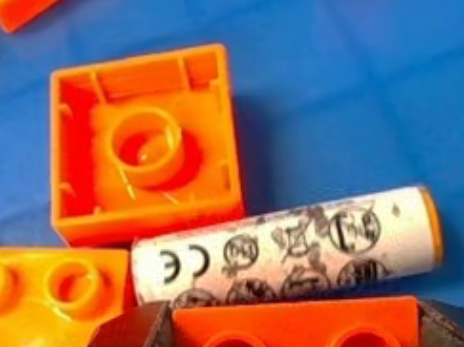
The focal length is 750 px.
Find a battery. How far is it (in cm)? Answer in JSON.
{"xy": [287, 256], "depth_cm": 12.0}
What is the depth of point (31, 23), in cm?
16.0
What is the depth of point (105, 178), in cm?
13.5
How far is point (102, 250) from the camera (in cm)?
12.7
